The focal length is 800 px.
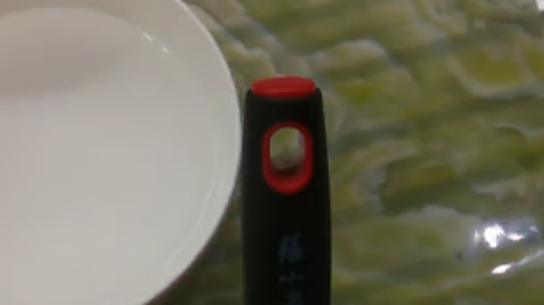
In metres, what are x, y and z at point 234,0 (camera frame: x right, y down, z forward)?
(-0.022, -0.087, 0.464)

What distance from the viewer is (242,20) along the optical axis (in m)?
0.461

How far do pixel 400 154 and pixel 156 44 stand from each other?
0.479 ft

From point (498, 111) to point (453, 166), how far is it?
0.141 ft

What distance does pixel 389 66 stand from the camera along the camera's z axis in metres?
0.457

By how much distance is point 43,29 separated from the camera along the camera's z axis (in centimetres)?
41.4

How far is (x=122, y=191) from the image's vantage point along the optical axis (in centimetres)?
41.1

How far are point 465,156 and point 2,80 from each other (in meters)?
0.251

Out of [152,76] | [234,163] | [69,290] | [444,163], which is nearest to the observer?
[234,163]

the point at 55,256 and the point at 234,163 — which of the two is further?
the point at 55,256

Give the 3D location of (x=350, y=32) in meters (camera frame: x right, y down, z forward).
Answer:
(0.045, -0.069, 0.461)

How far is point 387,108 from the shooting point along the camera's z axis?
0.451 m

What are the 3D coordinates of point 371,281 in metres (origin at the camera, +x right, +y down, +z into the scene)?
(0.054, 0.070, 0.426)

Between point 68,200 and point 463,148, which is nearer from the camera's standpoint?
point 68,200

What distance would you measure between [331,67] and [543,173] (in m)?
0.134

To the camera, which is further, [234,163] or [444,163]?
[444,163]

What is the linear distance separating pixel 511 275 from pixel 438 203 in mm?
55

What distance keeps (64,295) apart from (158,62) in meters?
0.124

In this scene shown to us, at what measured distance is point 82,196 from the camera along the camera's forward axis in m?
0.410

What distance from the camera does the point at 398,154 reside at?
1.458 feet

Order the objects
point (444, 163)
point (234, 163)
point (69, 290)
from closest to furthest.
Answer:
point (234, 163) → point (69, 290) → point (444, 163)

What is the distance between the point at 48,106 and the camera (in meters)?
0.422

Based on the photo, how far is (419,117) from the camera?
1.477 ft
